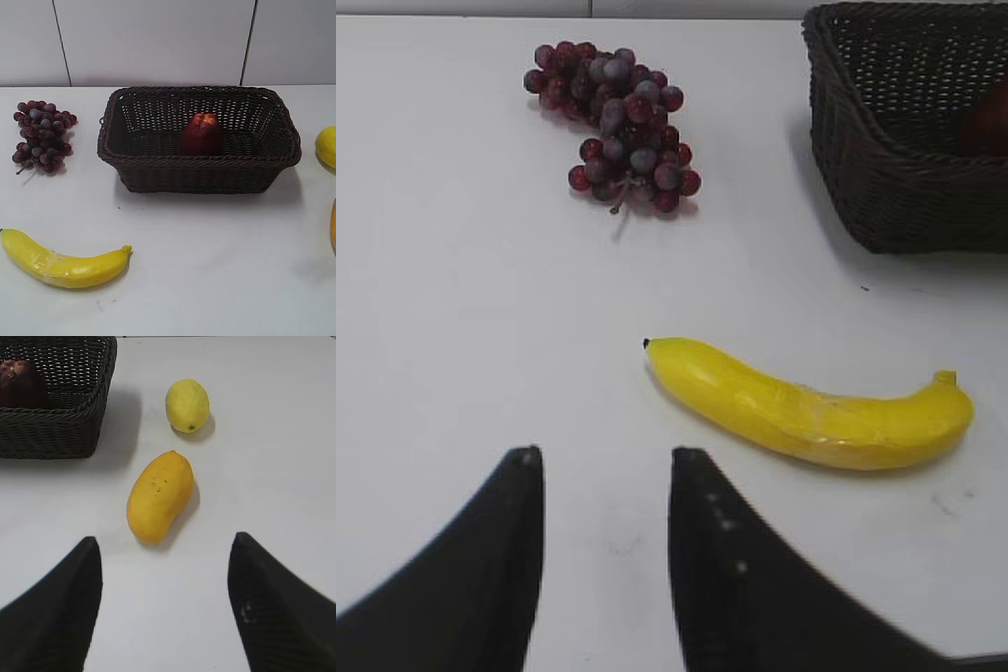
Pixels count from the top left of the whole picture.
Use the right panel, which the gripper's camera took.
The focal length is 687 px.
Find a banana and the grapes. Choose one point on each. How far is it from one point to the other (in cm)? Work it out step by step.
Banana: at (815, 412), depth ~ 32.9 cm
Grapes: at (619, 125), depth ~ 43.6 cm
Offset across the image ~ 18.8 cm
Depth offset = 43.6 - 32.9 = 10.7 cm
Straight-line distance = sqrt(offset across the image**2 + depth offset**2) = sqrt(18.8**2 + 10.7**2) = 21.6 cm
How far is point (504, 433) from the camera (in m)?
0.345
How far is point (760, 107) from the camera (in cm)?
54.6
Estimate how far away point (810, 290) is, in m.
0.422
